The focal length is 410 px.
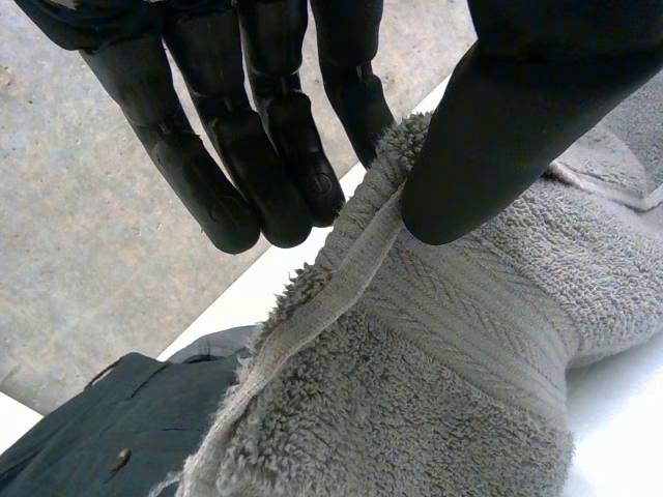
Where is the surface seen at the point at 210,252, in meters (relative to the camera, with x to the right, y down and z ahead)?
(-0.198, 0.000, 0.661)

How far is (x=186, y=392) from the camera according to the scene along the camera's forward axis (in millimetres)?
325

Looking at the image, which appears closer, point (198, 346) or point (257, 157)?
point (257, 157)

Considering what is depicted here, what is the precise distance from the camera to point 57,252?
57.2cm

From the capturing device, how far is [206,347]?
16.79 inches

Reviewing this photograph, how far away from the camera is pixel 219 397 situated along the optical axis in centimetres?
30.4

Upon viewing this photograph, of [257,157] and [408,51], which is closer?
[257,157]

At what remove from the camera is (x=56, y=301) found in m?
0.59

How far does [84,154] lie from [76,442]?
39.1 cm

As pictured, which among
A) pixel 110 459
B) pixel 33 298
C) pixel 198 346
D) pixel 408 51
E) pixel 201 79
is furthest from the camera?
pixel 408 51

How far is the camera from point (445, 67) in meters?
0.78

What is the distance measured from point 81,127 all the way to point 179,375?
39.2cm

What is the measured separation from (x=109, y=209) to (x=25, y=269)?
138 millimetres

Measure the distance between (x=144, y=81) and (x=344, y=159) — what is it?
0.65 m

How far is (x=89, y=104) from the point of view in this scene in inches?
21.51

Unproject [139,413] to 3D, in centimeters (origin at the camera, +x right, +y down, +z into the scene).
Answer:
(-15.8, 13.3, 33.0)

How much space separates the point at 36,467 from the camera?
0.32 meters

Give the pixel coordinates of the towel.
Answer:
(435, 362)
